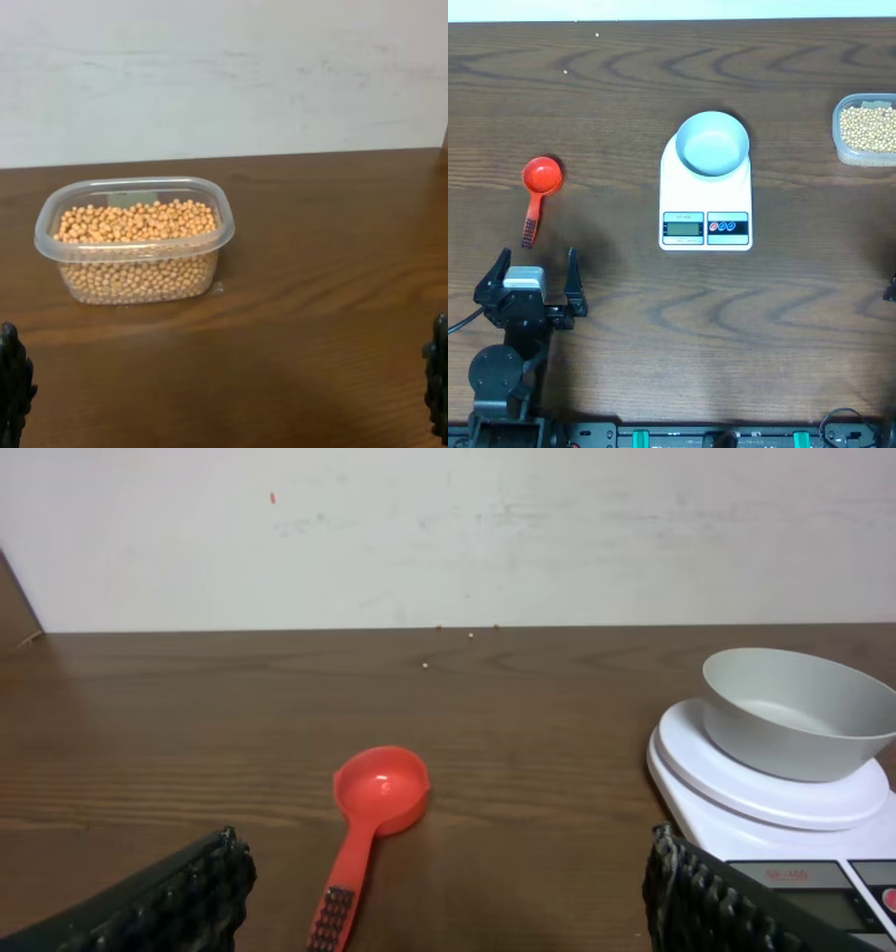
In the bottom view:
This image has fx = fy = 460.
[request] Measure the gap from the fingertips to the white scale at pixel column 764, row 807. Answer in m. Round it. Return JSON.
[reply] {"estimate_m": 0.27}
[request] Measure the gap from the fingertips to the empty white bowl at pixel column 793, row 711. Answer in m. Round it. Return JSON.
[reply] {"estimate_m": 0.37}
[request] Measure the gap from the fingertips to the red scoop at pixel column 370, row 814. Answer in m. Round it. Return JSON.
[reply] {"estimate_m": 0.22}
